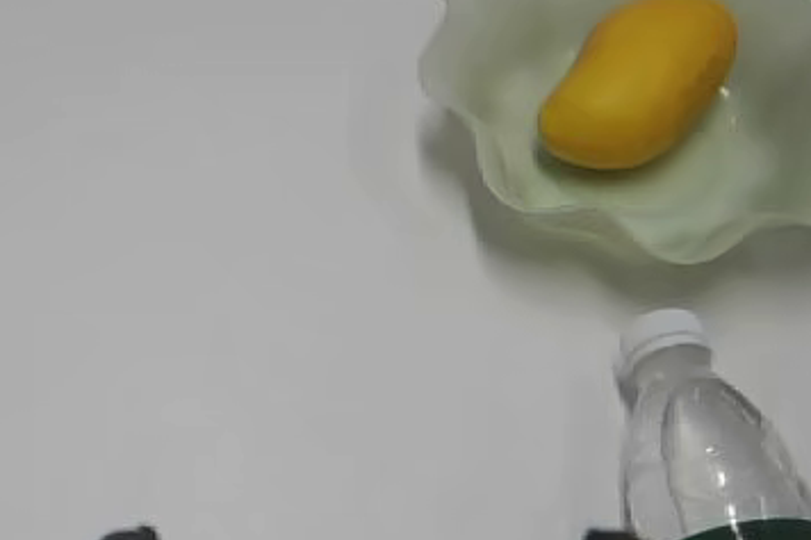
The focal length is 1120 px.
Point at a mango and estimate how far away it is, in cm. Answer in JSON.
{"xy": [652, 64], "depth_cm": 50.9}
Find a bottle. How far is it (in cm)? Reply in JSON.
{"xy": [718, 500], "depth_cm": 37.0}
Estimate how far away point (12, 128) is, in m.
0.53
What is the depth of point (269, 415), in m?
0.44
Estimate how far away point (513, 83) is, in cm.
56.0
